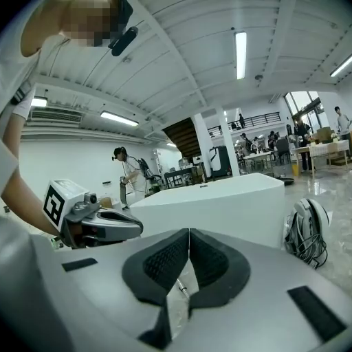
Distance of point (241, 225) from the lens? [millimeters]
621 millimeters

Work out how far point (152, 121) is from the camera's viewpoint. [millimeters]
3630 millimeters

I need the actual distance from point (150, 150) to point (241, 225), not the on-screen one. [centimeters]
525 centimeters

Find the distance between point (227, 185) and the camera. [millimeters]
955 millimeters

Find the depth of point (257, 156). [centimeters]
228 centimeters

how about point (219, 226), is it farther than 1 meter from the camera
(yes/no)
no

